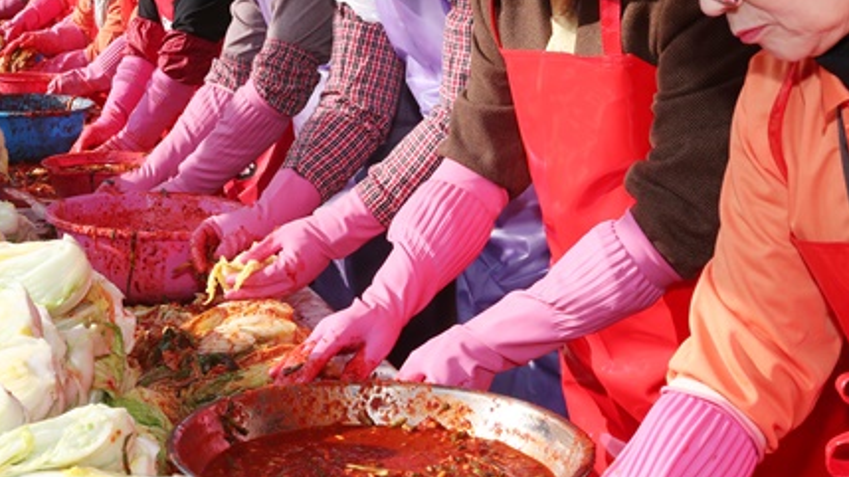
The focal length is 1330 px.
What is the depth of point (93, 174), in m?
4.50
